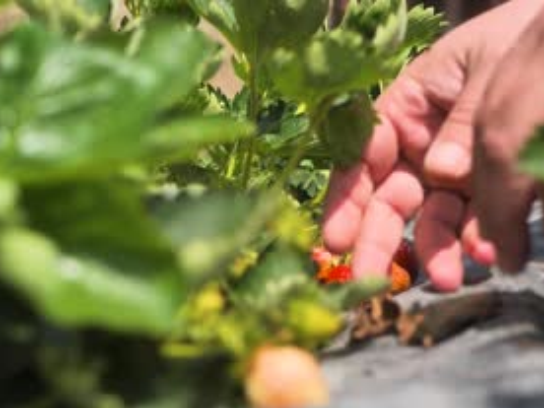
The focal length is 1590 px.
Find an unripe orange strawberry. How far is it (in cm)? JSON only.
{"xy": [284, 381], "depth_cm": 48.0}
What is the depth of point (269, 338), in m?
0.504
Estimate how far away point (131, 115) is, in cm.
47.8
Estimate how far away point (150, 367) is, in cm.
48.3
